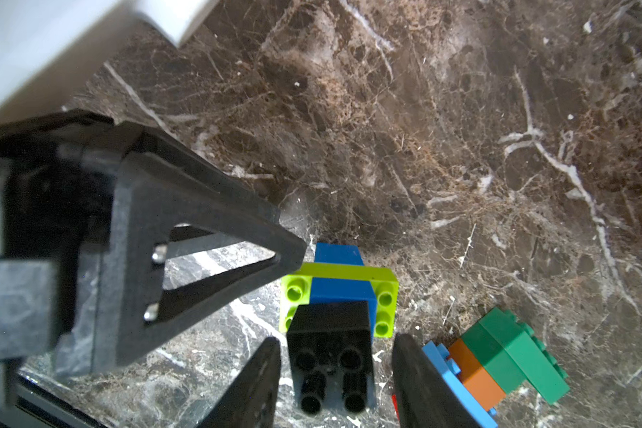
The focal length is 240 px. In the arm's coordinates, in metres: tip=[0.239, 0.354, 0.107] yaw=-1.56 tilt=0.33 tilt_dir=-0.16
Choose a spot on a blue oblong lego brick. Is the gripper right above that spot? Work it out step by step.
Blue oblong lego brick: at (337, 254)
Spot straight below the gripper: (339, 348)
Gap right in the image ~ 0.003 m
Gap up in the image ~ 0.013 m
Image right, in the arm's axes = (cos(yaw), sin(yaw)) = (cos(-1.56), sin(-1.56)) = (0.011, -1.000)
Image up, in the arm's axes = (-sin(yaw), cos(yaw)) = (1.000, 0.011)
Move = gap right * image right + gap up * image up = 0.003 * (0.011, -1.000) + 0.013 * (1.000, 0.011) = (0.013, -0.003) m
Goal = tip + move = (0.239, 0.354) + (0.013, -0.003) = (0.252, 0.351) m
Distance to move = sqrt(0.013**2 + (-0.003)**2) = 0.013 m
Lined up (within 0.02 m)? 0.013 < 0.02, so yes
